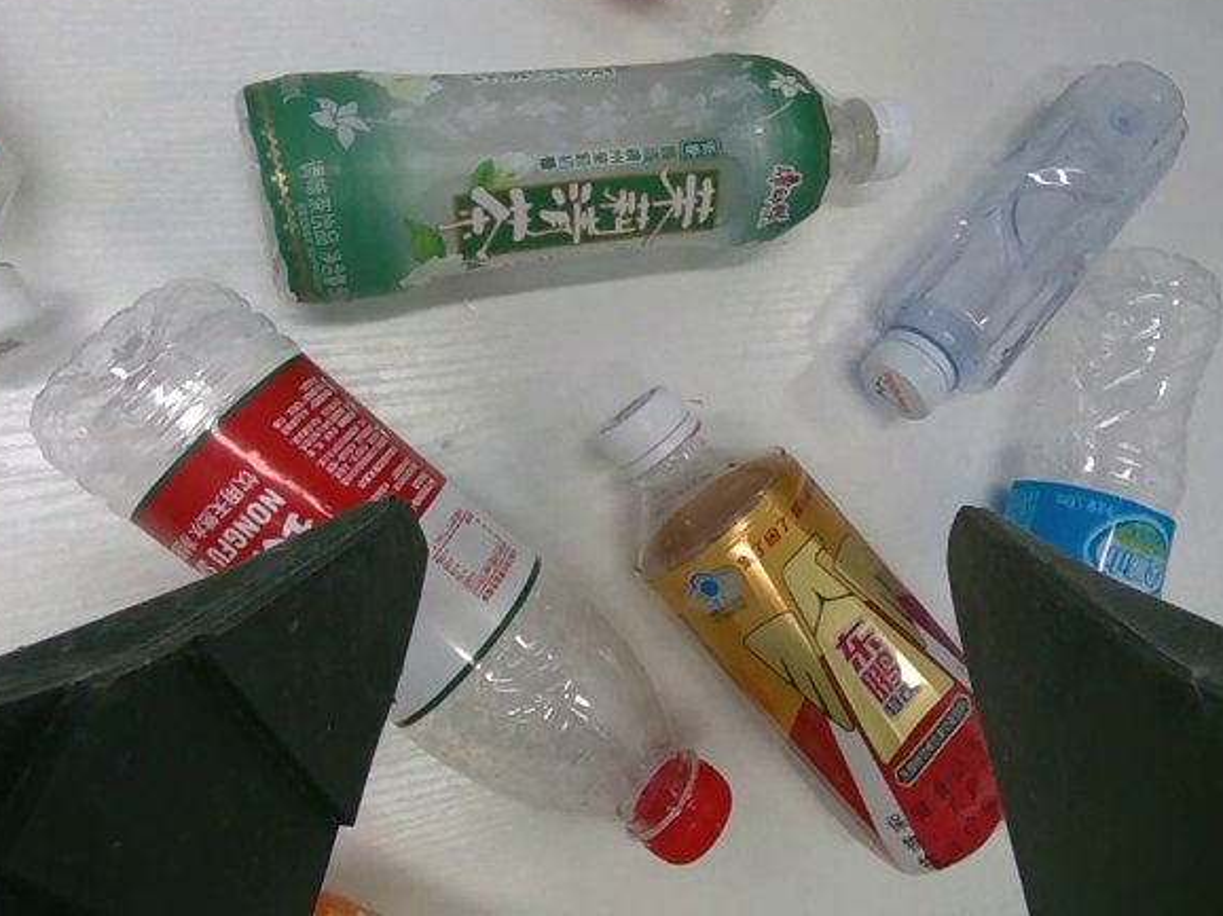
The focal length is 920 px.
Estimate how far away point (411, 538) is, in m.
0.15
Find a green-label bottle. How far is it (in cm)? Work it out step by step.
Location: (542, 176)
Edge pixels: (568, 69), (577, 263)
Span in pixels = √((577 - 568)² + (263 - 69)²) = 194 px
Actual span ≈ 5.8 cm
Distance from the camera = focal length × actual span / span in pixels = 920 × 5.8 / 194 = 27.5 cm
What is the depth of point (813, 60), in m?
0.37
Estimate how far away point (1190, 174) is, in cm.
45.2
